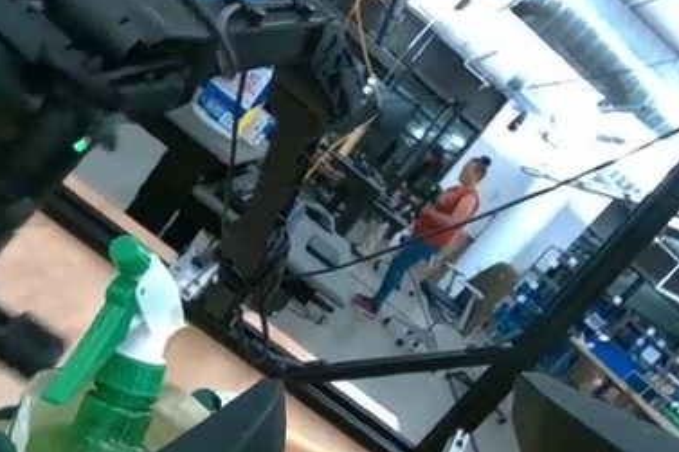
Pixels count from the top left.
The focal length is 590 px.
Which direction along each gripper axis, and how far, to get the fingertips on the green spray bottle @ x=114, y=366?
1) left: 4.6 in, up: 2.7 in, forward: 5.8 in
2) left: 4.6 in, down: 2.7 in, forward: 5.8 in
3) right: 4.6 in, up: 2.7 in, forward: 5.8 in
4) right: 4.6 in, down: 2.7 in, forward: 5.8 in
2) left: 4.6 in, down: 2.7 in, forward: 5.8 in
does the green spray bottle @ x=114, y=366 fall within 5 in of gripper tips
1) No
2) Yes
1) No
